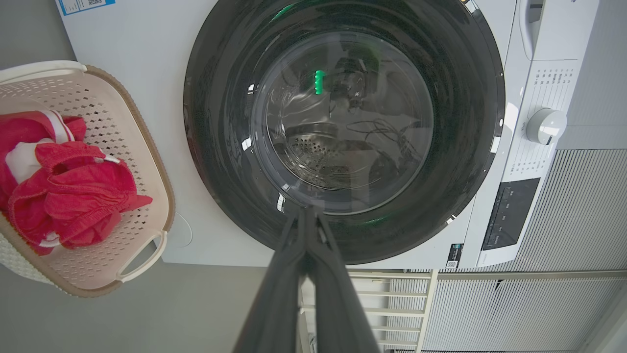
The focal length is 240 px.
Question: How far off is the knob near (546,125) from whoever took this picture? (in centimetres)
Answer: roughly 32.6 cm

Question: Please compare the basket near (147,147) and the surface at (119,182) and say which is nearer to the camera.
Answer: the surface at (119,182)

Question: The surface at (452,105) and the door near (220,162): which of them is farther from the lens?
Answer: the door near (220,162)

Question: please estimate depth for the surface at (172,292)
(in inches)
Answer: roughly 24.4 in

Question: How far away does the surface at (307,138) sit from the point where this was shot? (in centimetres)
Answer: roughly 41.2 cm

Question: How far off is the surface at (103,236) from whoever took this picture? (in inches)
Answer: roughly 13.1 in

